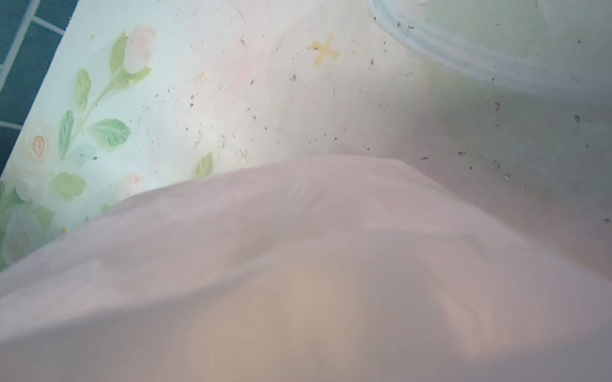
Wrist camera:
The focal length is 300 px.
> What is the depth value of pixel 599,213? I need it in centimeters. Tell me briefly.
The estimated depth of pixel 599,213 from the camera is 14.1 cm.
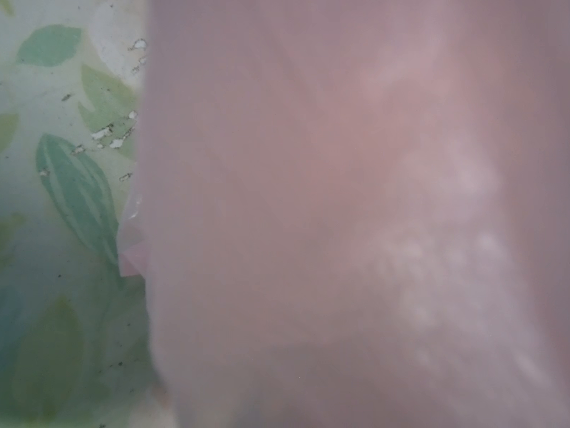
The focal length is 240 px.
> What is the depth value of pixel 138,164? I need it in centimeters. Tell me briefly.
The estimated depth of pixel 138,164 from the camera is 11.2 cm.
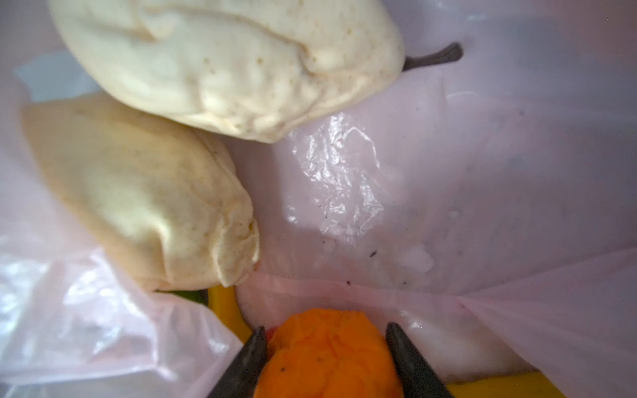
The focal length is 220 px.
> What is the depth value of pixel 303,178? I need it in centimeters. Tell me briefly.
The estimated depth of pixel 303,178 from the camera is 10.6 cm.
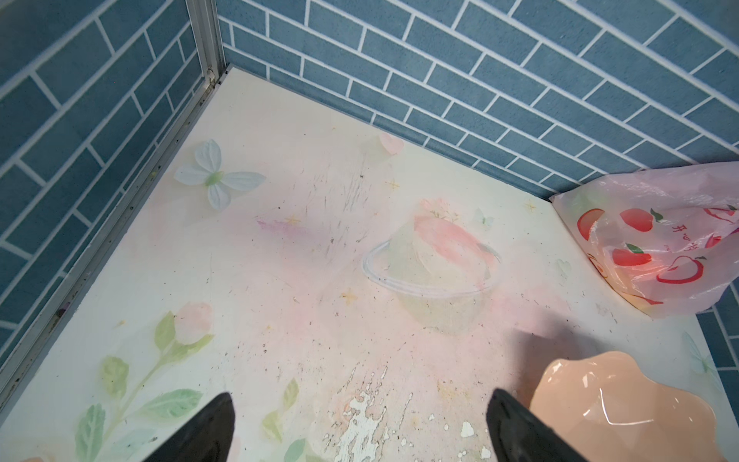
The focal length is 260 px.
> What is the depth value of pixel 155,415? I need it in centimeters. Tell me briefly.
The estimated depth of pixel 155,415 from the camera is 26.5 cm.
